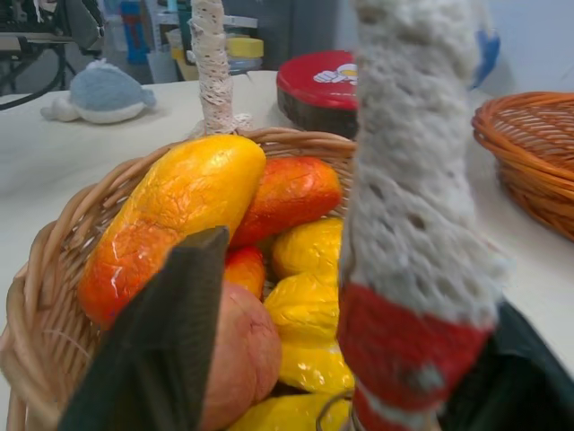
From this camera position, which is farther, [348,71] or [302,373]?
[348,71]

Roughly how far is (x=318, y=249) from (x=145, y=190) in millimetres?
98

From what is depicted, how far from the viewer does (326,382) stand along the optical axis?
0.503 feet

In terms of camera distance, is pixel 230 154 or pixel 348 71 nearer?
pixel 230 154

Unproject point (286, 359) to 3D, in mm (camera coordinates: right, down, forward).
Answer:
(2, 66, 161)

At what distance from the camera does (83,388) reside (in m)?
0.058

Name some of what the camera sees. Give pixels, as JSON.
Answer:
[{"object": "red-wrapped handle", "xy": [408, 347]}]

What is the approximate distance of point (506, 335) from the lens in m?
0.065

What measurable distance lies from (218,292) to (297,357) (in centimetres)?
8.7

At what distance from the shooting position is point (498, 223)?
1.031 feet

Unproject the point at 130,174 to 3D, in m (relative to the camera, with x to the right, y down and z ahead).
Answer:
(-0.082, -0.021, 0.190)

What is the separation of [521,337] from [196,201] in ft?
0.421

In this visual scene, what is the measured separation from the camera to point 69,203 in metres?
0.165

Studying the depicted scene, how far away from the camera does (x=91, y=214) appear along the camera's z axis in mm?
171

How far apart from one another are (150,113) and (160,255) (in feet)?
1.316

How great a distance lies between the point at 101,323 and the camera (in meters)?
0.138

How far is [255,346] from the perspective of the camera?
13.8cm
